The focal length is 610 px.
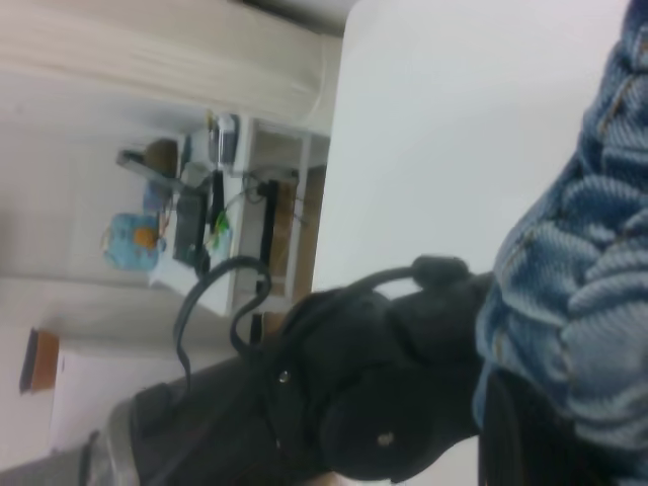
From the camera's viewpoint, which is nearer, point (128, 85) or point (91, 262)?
point (128, 85)

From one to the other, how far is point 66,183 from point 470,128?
2659 mm

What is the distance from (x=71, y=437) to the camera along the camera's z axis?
279.9 centimetres

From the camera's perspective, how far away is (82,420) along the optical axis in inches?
110.65

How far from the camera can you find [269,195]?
172.3 cm

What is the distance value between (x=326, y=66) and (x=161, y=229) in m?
1.816

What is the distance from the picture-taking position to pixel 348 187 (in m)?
0.776

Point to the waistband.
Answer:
[578, 294]

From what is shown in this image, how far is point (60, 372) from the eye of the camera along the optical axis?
9.070 feet

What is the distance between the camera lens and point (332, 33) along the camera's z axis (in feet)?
3.246

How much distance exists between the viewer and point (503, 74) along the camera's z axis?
52.5 cm

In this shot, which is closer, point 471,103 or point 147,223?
point 471,103

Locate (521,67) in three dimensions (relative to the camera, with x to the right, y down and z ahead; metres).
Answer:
(0.165, -0.149, 0.505)

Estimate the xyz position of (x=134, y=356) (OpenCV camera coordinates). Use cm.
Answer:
(-86.2, 50.1, 288.3)

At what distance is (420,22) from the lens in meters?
0.658

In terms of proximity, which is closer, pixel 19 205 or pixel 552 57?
pixel 552 57

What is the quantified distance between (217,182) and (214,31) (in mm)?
988

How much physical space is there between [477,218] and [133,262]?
7.713ft
